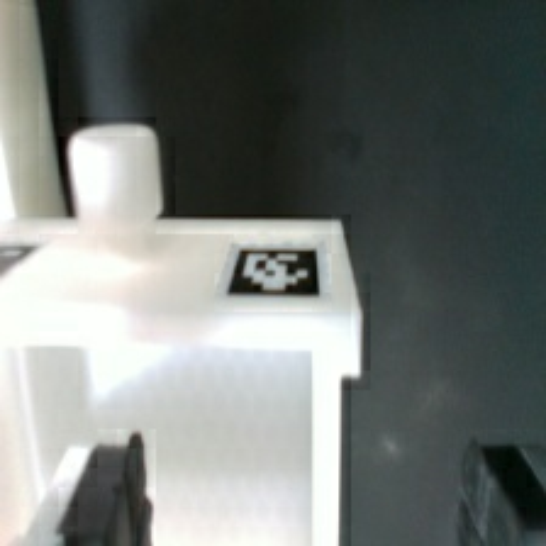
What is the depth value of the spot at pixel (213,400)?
4.9 inches

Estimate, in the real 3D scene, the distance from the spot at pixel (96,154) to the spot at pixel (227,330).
1.4 inches

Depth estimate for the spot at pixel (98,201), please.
3.3 inches

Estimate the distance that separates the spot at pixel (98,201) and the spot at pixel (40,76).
3.7 inches

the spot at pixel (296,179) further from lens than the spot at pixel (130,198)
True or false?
true

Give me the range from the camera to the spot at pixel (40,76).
6.0 inches

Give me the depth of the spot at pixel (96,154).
3.2 inches

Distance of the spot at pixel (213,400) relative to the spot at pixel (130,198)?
2.0 inches

